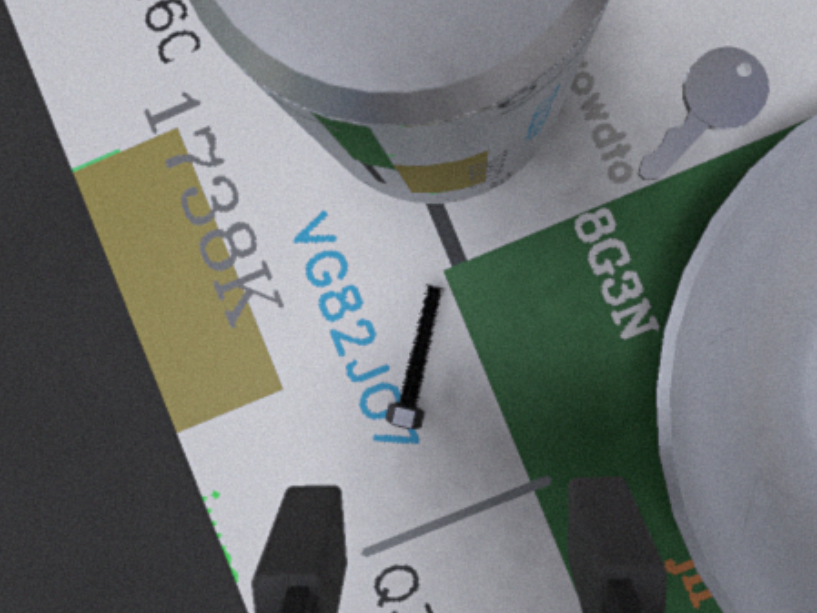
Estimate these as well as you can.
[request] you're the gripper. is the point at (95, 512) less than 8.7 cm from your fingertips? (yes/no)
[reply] No.
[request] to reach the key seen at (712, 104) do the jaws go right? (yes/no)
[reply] Yes.
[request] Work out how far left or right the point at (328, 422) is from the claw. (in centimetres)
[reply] 3.5 cm left.
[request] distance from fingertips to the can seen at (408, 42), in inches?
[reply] Approx. 3.0 in.
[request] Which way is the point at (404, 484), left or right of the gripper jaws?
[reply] Left.
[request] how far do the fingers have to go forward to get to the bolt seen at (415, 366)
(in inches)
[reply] Approx. 3.7 in.
